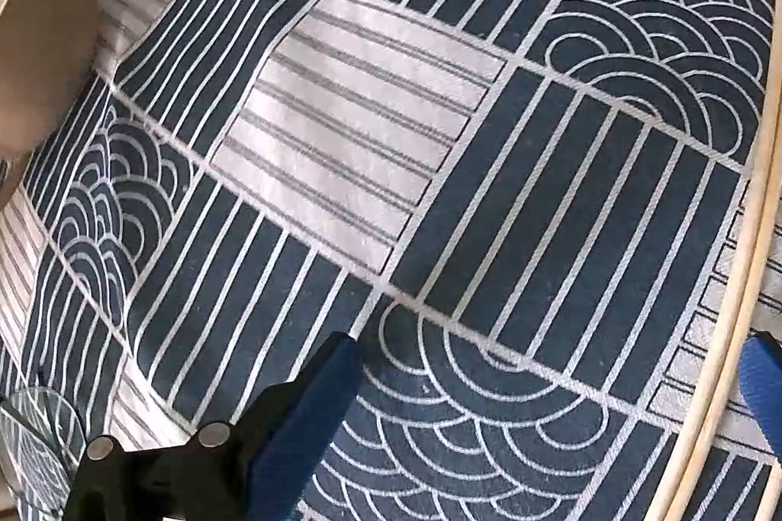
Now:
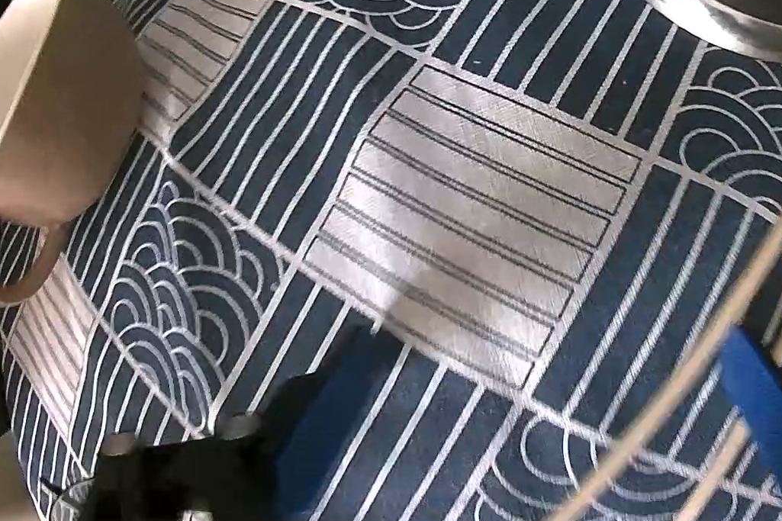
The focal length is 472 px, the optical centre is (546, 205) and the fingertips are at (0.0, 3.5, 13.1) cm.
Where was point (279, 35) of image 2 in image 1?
out of view
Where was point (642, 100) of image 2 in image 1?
[515, 9]
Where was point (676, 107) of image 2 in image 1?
[547, 15]
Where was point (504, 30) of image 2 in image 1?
out of view
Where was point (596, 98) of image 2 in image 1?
[470, 9]
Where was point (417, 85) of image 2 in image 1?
[318, 8]
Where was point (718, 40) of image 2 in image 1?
out of view
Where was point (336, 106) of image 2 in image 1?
[250, 31]
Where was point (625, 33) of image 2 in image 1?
out of view
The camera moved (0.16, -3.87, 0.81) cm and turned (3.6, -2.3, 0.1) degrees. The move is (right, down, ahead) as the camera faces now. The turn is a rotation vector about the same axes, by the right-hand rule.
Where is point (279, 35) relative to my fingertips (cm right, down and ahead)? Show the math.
Same point in image 1: out of view, so can't triangulate
Depth ≈ 14.7 cm
Right of the camera ≈ -10.0 cm
Down from the camera ≈ -6.3 cm
Offset = (right, down, depth) − fingertips = (-10.0, -6.3, 14.7) − (0.0, 3.5, 13.1) = (-10.0, -9.8, 1.6) cm
Between the fingers? no
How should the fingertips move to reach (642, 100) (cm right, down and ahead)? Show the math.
Same point in image 1: (515, 9)
Lens distortion: too large to triangulate
Depth ≈ 13.7 cm
Right of the camera = (x − centre x) × depth ÷ focal length = (642 − 546) × 13.7 ÷ 472 = 2.8 cm
Down from the camera = (y − centre y) × depth ÷ focal length = (100 − 205) × 13.7 ÷ 472 = -3.0 cm
Offset = (right, down, depth) − fingertips = (2.8, -3.0, 13.7) − (0.0, 3.5, 13.1) = (2.8, -6.5, 0.6) cm
Between the fingers? no
